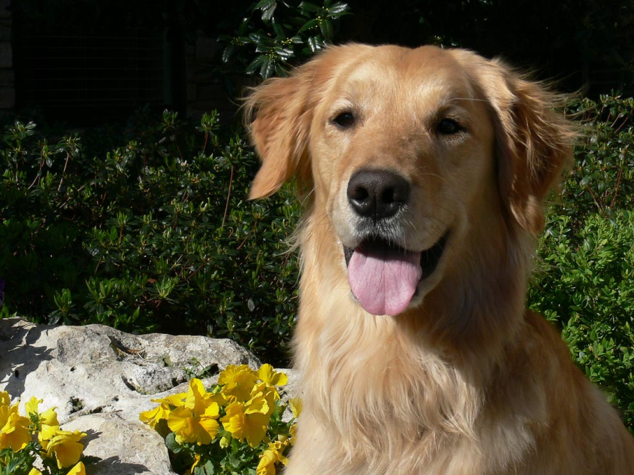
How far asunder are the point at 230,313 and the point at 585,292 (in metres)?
1.81

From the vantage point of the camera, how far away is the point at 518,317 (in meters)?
2.40

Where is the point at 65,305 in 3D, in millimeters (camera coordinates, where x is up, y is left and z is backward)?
(-334, 1238, -4028)

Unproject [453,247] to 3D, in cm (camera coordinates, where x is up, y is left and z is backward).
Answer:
(-3, -40, -236)

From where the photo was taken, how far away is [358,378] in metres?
2.42

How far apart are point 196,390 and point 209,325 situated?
4.64 feet

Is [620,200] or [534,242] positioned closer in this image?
[534,242]

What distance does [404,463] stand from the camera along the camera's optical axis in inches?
91.2

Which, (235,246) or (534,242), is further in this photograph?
(235,246)

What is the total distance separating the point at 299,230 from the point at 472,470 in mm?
1027

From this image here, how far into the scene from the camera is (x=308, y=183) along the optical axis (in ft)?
9.28

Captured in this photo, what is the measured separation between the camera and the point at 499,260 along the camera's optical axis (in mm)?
2484

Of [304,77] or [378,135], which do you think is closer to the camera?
[378,135]

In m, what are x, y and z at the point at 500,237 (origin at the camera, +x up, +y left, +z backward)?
(0.00, -0.56, -2.51)

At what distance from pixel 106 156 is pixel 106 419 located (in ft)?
6.87

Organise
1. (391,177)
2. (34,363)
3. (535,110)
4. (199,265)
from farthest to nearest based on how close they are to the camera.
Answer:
(199,265) > (34,363) > (535,110) > (391,177)

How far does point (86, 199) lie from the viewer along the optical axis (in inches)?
188

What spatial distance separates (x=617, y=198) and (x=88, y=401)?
3430 millimetres

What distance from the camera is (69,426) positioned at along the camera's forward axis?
3.22 meters

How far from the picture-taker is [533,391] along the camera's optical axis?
7.64 feet

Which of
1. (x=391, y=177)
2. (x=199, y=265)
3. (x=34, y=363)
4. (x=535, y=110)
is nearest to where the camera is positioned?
(x=391, y=177)

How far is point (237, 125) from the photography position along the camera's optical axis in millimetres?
5470

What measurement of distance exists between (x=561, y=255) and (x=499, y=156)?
147cm
